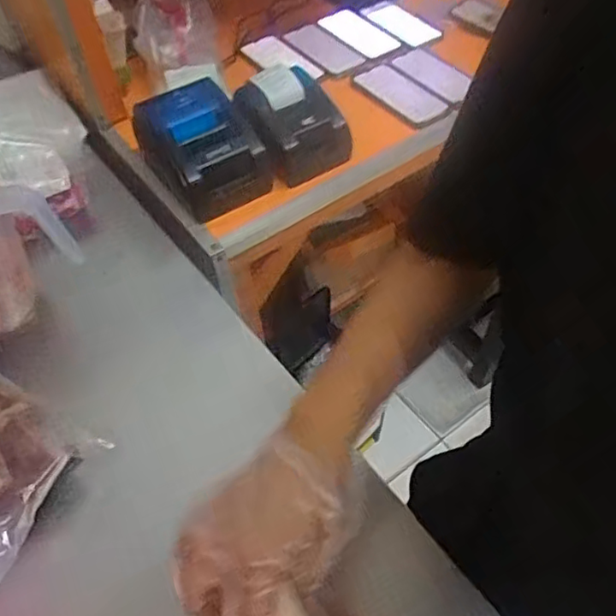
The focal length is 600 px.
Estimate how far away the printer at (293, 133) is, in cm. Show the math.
Edge pixels: (265, 69), (326, 172)
Physical span ~ 17.4 cm
Apparent span = sqrt((326 - 265)**2 + (172 - 69)**2) = 120 px
Distance from the camera = focal length * physical span / apparent span = 600 * 17.4 / 120 = 87.0 cm
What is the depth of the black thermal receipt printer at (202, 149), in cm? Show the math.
Edge pixels: (172, 89), (232, 210)
Physical span ~ 18.6 cm
Apparent span = sqrt((232 - 172)**2 + (210 - 89)**2) = 135 px
Distance from the camera = focal length * physical span / apparent span = 600 * 18.6 / 135 = 82.7 cm
